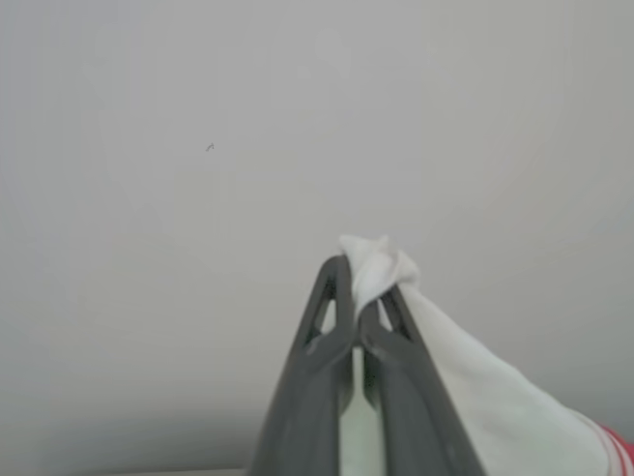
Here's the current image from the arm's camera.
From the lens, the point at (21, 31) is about 37.6 cm away.
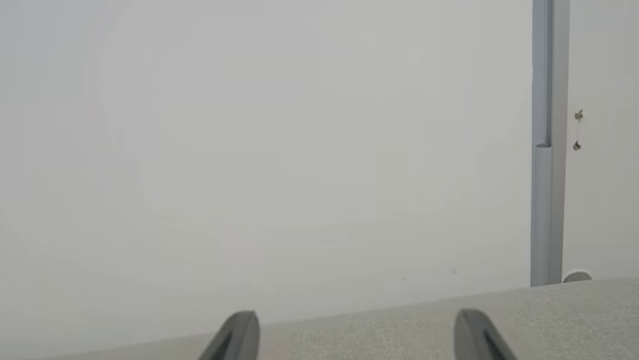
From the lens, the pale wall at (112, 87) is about 54.6 cm away.
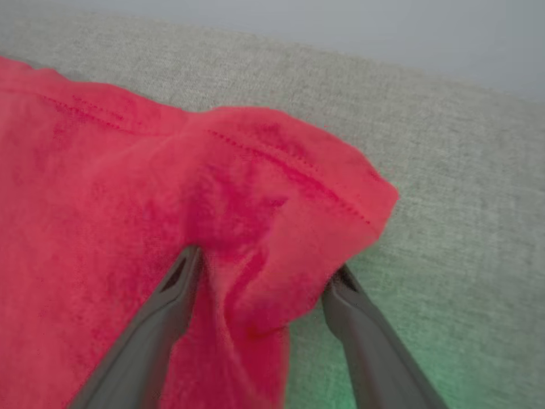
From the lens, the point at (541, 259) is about 11.7 cm away.
